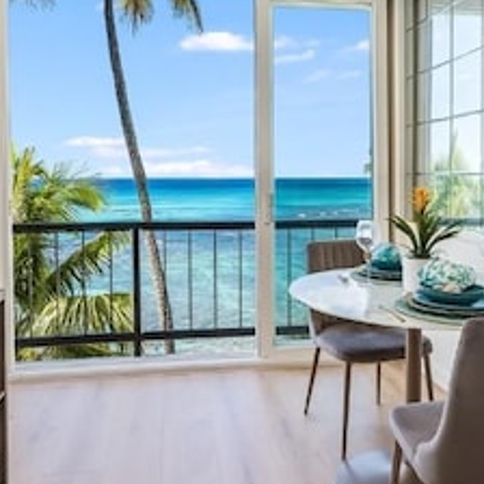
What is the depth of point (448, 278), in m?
1.815
